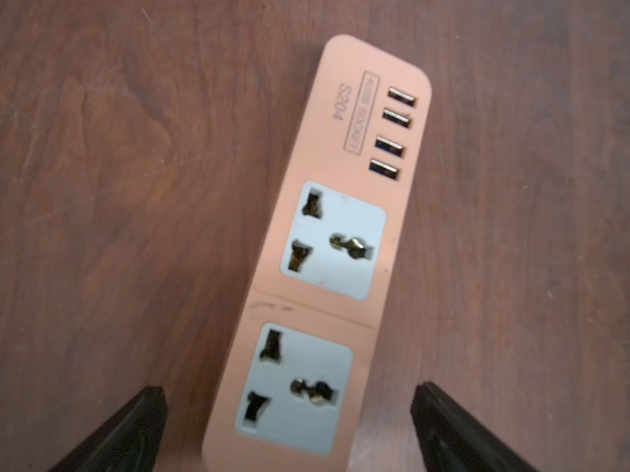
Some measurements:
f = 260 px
Tell me the distance from the camera to the power strip at (x=331, y=253). Answer in cm. Use a full sentence.
The power strip at (x=331, y=253) is at a depth of 9.8 cm.

Tell me the distance from the camera to the spot at (x=9, y=424). Answer in cm. Use a full sentence.
The spot at (x=9, y=424) is at a depth of 8.6 cm.

Tell me the distance from the camera to the spot at (x=447, y=148). Answer in cm. Use a full sentence.
The spot at (x=447, y=148) is at a depth of 15.3 cm.

Tell me the distance from the camera to the spot at (x=534, y=159). Answer in cm. Use a full sentence.
The spot at (x=534, y=159) is at a depth of 16.9 cm.

